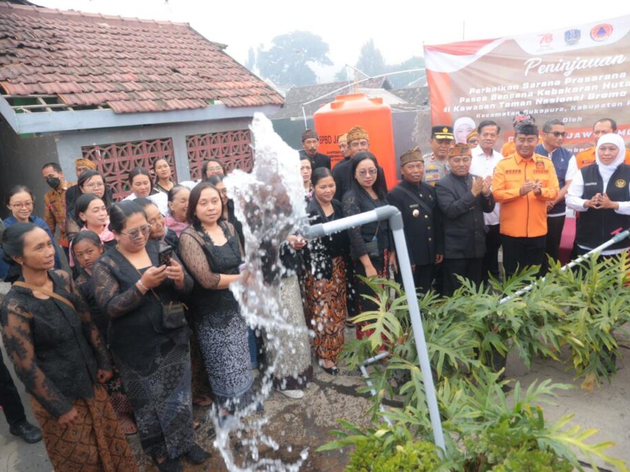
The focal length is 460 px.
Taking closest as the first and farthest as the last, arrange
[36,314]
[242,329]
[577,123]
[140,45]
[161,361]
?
[36,314] < [161,361] < [242,329] < [577,123] < [140,45]

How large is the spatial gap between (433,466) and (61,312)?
2.00 metres

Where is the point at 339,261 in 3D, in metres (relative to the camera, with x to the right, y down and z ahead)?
(0.21, 0.22, 3.93)

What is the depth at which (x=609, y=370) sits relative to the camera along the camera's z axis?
3353 mm

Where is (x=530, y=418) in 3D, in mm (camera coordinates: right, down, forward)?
(869, 735, 1862)

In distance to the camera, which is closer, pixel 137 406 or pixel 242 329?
pixel 137 406

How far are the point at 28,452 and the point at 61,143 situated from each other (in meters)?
3.95

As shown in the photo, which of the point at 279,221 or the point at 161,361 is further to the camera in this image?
the point at 279,221

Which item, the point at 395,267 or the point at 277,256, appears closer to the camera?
the point at 277,256

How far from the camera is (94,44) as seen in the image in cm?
762

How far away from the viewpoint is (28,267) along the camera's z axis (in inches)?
95.0

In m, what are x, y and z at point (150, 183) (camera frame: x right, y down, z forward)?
(-1.59, -0.51, 4.47)

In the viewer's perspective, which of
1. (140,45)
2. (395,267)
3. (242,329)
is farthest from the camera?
(140,45)

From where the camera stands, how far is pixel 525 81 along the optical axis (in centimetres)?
662

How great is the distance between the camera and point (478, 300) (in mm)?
3153

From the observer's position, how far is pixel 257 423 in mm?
3331

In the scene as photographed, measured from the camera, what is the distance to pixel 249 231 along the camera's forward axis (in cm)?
366

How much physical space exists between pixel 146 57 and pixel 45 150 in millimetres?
2805

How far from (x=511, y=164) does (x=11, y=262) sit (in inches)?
160

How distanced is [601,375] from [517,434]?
7.03 feet

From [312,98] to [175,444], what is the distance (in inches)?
1164

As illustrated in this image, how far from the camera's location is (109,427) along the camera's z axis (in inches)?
104

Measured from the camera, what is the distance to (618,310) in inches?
125
